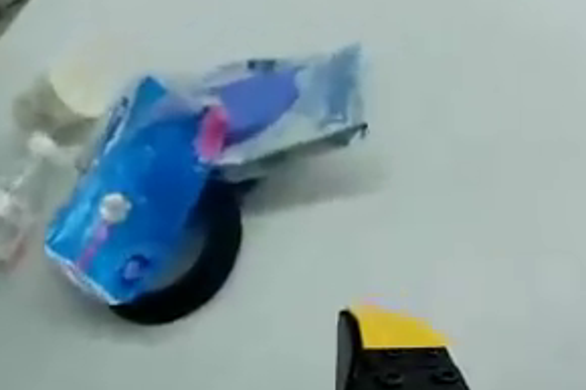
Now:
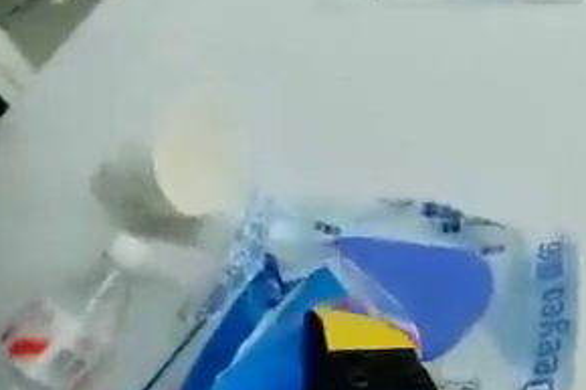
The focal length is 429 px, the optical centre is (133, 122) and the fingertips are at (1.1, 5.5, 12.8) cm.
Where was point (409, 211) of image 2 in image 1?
[238, 68]
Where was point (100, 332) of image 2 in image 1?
[26, 206]
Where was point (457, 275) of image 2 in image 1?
[274, 88]
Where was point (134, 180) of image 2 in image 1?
[39, 97]
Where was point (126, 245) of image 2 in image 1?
[39, 141]
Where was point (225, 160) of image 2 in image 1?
[107, 75]
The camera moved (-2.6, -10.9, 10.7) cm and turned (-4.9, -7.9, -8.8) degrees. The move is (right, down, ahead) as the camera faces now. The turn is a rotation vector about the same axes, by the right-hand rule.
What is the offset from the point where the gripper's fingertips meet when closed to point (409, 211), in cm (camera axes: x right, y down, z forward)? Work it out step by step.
Same point in image 1: (238, 68)
Lens distortion: too large to triangulate
Depth by eye ≈ 21.7 cm
Right of the camera ≈ 16.7 cm
Down from the camera ≈ 5.3 cm
Offset = (right, down, depth) - fingertips = (16.7, 5.3, 21.7) - (1.1, 5.5, 12.8) = (15.6, -0.2, 8.9) cm
Would the fingertips close on that exact spot? no
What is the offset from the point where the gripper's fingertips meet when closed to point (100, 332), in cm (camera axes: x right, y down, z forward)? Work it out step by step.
Same point in image 1: (26, 206)
Lens distortion: too large to triangulate
Depth by eye ≈ 26.3 cm
Right of the camera ≈ -2.3 cm
Down from the camera ≈ 14.1 cm
Offset = (right, down, depth) - fingertips = (-2.3, 14.1, 26.3) - (1.1, 5.5, 12.8) = (-3.4, 8.6, 13.5) cm
Would the fingertips close on that exact spot? no
